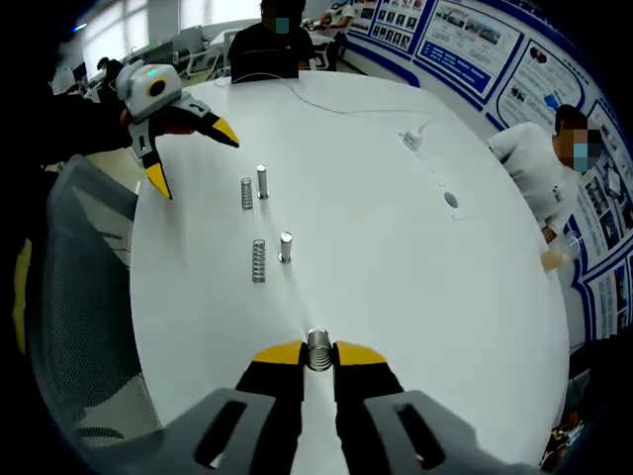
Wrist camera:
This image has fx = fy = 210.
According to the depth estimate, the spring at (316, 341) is 11.9 centimetres from the camera.
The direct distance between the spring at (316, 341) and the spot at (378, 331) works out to 14.9 centimetres.
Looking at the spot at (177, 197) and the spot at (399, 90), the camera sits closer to the spot at (177, 197).
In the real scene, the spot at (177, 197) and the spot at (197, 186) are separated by 3.8 centimetres, point to point.
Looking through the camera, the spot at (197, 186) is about 28.8 centimetres away.
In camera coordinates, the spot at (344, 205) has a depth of 31.4 centimetres.
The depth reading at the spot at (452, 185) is 40.1 centimetres.
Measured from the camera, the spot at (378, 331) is 23.8 centimetres away.
